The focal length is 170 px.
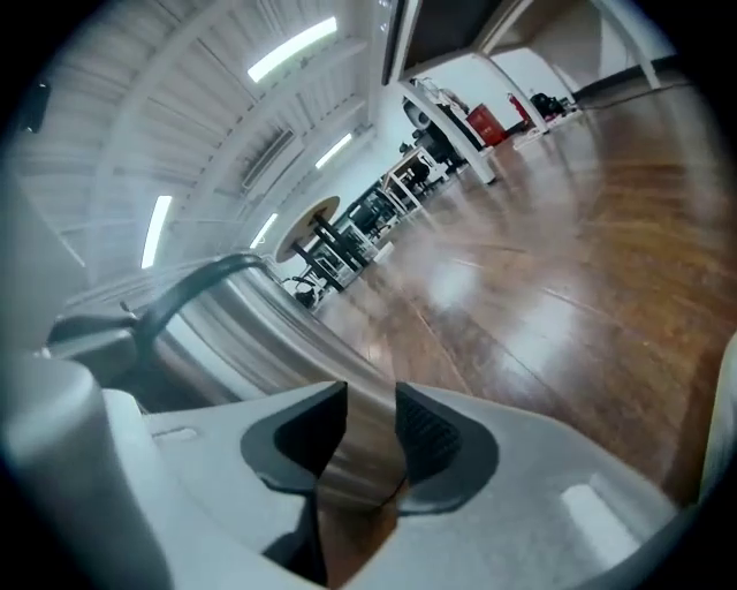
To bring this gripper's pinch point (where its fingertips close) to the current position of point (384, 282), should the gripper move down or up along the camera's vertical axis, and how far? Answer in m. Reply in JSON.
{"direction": "up", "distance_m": 0.116}

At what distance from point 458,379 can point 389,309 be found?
35.9 centimetres

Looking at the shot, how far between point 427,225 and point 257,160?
151.52 inches

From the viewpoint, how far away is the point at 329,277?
1.86 m

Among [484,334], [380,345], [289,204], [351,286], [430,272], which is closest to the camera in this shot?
[484,334]

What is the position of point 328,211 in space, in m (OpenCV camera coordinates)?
(-0.476, -0.942, 1.790)

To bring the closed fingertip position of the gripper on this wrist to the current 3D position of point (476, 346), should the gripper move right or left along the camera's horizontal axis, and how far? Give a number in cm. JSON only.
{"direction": "right", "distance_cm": 15.7}

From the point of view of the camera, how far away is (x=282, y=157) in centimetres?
272.4

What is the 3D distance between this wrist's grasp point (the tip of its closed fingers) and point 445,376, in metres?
0.18

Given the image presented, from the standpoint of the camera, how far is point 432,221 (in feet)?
3.30

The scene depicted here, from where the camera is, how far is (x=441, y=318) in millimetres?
326

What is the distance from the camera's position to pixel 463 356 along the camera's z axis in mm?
227

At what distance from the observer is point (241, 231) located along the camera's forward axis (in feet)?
12.17

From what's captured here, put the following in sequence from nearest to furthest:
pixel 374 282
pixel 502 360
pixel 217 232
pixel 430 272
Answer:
pixel 502 360 < pixel 430 272 < pixel 374 282 < pixel 217 232

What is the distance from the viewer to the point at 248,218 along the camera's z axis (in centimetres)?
358.3

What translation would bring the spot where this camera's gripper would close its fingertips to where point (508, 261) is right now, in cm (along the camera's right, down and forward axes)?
(27.0, -12.1, 17.4)

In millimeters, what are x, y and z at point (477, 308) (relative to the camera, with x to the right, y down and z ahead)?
(181, 21, 270)

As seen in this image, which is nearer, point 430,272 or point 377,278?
point 430,272

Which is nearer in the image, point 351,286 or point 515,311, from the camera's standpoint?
point 515,311

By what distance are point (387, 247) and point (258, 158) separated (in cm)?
352.5

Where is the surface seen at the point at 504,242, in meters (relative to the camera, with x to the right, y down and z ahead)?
(0.298, -0.119, 0.322)

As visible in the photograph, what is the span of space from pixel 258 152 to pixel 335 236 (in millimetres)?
2974

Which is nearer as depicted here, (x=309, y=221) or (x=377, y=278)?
(x=377, y=278)

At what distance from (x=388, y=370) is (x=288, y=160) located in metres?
4.42

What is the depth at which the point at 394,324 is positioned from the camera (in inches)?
17.93

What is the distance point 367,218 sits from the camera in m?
3.99

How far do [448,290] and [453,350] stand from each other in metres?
0.17
